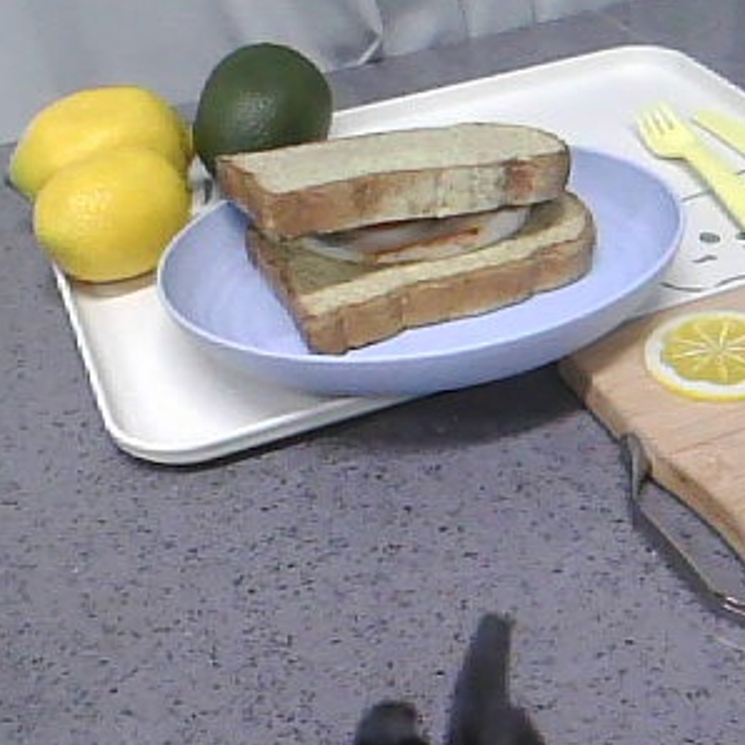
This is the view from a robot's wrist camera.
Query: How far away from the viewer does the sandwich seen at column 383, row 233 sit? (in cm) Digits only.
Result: 50.7
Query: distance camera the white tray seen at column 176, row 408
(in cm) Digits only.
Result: 50.2
